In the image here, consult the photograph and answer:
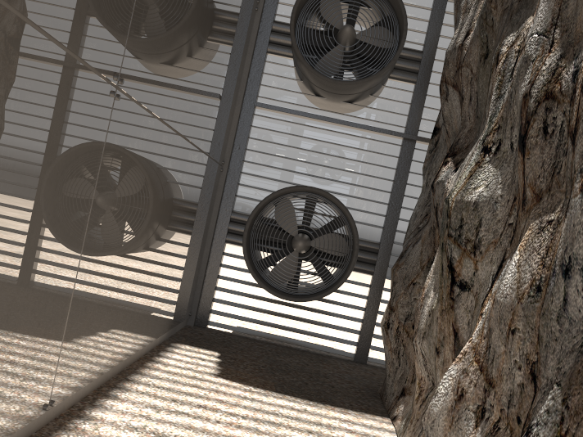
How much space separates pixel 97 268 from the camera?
224 inches

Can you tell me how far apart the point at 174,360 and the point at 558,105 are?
18.2ft

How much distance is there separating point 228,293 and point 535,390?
26.0ft

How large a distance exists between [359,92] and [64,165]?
684 cm

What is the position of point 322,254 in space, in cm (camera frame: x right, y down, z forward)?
(48, 57, 1133)

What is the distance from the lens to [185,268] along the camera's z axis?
32.3 feet

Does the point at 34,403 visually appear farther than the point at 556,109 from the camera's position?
Yes

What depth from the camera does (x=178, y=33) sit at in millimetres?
6705

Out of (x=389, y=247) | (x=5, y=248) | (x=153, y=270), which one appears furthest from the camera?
(x=389, y=247)

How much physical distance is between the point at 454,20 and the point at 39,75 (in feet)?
20.4

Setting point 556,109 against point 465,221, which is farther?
point 465,221

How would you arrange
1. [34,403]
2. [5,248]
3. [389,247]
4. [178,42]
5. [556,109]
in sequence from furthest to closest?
[389,247] → [178,42] → [34,403] → [556,109] → [5,248]

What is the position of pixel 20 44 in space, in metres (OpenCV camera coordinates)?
(-1.33, -0.85, 3.56)

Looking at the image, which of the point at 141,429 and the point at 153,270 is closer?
the point at 141,429

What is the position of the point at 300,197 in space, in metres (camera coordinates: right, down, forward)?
(0.13, -0.29, 10.34)

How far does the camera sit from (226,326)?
11311 millimetres

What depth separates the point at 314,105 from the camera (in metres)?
11.5

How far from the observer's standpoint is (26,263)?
4220 millimetres

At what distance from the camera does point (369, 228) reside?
1143 centimetres

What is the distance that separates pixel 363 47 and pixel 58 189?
7.50 m

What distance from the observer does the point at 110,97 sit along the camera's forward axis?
5.13 m

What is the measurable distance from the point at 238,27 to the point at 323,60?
4.41ft

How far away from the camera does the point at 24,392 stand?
182 inches
